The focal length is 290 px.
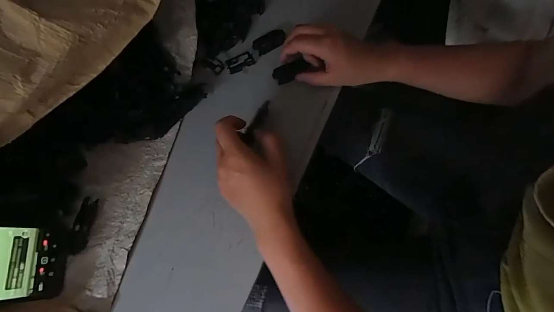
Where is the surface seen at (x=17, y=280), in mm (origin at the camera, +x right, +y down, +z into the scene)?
(-271, 130, 301)

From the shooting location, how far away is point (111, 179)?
376 mm

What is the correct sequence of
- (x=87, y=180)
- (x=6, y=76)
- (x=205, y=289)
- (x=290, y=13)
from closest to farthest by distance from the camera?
1. (x=6, y=76)
2. (x=205, y=289)
3. (x=87, y=180)
4. (x=290, y=13)

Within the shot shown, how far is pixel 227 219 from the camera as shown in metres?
0.346

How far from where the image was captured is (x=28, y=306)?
0.305 metres

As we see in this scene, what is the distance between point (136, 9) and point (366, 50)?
0.838 ft

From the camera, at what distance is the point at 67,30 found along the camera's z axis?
246 mm

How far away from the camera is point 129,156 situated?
0.385 m

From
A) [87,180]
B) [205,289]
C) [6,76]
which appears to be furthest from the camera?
[87,180]

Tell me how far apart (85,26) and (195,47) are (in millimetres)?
159

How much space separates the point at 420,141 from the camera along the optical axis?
1.507 ft

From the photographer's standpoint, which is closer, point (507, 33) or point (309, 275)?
point (309, 275)

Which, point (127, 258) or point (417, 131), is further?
point (417, 131)

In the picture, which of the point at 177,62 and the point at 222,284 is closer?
the point at 222,284

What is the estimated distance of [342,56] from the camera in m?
0.348

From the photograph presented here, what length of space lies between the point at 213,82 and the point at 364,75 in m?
0.206

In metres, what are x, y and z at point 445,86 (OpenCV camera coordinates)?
(0.215, -0.088, 0.367)

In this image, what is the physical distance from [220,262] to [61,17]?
283 mm

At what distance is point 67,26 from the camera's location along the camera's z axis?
0.245m

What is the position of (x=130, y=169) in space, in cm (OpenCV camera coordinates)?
(-19.3, 1.8, 37.8)

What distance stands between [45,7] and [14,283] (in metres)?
0.273

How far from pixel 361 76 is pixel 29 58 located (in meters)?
0.334

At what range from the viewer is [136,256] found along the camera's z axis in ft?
1.109
